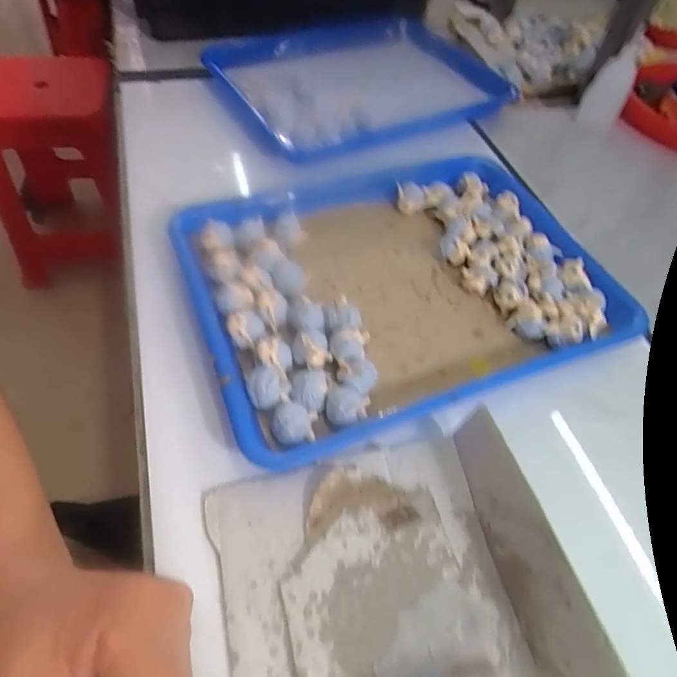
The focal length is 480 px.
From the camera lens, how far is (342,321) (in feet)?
1.159

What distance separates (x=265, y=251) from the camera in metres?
0.388

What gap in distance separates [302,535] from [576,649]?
0.149 metres

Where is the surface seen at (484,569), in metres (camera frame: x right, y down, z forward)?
(0.086, 0.136, 0.279)

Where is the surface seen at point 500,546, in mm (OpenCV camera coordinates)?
(95, 122, 279)

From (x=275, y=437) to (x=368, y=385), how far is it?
0.071 m

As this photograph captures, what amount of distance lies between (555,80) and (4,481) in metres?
0.769

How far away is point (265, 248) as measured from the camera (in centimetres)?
38.9

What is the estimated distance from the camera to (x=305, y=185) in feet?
1.527

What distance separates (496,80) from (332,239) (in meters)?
0.381

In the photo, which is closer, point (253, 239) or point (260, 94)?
point (253, 239)

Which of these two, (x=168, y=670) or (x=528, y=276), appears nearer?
(x=168, y=670)

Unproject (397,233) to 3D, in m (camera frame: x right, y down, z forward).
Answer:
(0.056, -0.100, 0.453)

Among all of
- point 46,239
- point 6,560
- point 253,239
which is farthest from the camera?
point 46,239

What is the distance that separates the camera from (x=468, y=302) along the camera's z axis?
1.324ft

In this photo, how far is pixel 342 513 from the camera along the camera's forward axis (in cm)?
28.7

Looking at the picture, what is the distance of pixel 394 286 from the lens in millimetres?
412

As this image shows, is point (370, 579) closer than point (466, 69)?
Yes

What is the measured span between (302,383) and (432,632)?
0.161 metres

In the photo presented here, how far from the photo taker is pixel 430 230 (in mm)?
456

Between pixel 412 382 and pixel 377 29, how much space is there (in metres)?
0.604

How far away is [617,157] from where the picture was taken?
1.926 feet

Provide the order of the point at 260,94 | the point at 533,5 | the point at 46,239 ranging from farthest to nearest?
the point at 46,239 → the point at 533,5 → the point at 260,94
